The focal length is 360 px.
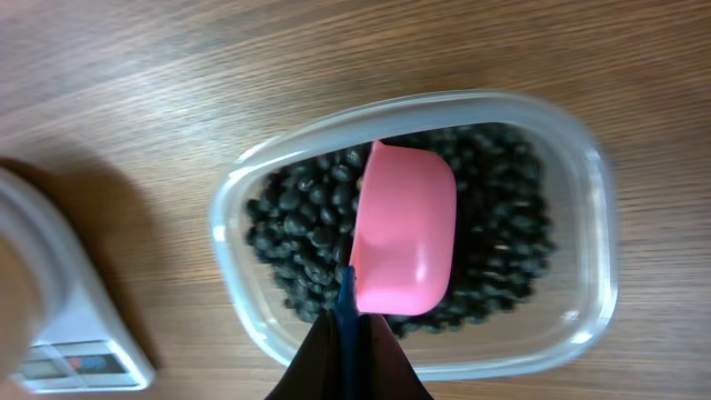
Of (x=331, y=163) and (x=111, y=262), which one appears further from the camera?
(x=111, y=262)

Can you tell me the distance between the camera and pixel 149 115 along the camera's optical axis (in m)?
0.232

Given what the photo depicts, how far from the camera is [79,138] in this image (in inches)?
9.88

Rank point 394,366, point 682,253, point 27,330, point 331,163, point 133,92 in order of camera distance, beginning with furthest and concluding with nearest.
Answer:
1. point 27,330
2. point 133,92
3. point 682,253
4. point 331,163
5. point 394,366

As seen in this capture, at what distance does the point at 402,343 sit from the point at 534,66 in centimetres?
15.1

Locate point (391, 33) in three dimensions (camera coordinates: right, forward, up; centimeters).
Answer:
(2.0, 18.4, 8.5)

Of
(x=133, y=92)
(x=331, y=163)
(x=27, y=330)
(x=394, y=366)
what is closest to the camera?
(x=394, y=366)

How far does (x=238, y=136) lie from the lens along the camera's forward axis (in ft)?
0.733

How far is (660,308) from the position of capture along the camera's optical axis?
0.664ft

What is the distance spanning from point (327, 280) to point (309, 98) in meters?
0.103

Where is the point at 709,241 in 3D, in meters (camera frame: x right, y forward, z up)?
(0.185, 0.185, -0.022)

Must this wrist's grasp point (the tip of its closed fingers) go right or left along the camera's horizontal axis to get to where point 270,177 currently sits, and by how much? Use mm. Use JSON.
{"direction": "left", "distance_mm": 36}

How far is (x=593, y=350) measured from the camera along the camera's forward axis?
220 mm

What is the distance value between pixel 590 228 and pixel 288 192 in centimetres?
12.0

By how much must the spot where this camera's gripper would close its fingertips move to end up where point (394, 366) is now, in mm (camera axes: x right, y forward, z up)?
(8, -30, 5)

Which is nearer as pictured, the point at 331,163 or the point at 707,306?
the point at 331,163

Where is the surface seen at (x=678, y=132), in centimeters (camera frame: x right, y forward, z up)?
(15.7, 17.2, 3.2)

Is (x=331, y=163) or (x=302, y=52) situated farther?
(x=302, y=52)

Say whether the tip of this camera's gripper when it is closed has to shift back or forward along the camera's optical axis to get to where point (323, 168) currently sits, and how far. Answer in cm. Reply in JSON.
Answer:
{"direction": "forward", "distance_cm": 6.5}

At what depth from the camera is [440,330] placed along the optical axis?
174mm

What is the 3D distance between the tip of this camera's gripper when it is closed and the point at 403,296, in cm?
4.2

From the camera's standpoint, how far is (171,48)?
213 millimetres

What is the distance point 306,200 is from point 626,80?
0.529 ft

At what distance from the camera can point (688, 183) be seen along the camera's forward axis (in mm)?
178

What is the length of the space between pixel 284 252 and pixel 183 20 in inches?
5.83

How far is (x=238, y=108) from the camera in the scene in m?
0.217

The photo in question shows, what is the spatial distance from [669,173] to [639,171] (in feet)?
0.043
